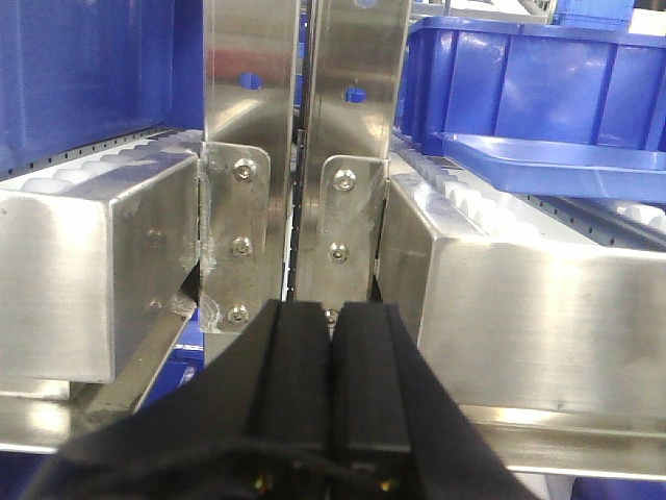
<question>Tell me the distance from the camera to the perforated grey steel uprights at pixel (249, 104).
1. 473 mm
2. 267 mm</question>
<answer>2</answer>
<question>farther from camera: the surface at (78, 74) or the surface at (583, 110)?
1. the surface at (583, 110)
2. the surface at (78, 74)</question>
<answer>1</answer>
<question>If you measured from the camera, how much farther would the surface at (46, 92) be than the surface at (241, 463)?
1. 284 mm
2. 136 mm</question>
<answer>1</answer>
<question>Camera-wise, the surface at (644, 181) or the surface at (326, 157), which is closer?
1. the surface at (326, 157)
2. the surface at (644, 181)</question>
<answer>1</answer>
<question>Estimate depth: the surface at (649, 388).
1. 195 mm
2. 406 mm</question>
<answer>1</answer>
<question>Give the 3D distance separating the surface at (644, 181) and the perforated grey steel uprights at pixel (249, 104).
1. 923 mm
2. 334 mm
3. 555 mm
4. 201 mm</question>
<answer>2</answer>
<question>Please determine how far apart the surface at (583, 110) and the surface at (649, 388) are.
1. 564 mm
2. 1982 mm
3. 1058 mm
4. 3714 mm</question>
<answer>1</answer>
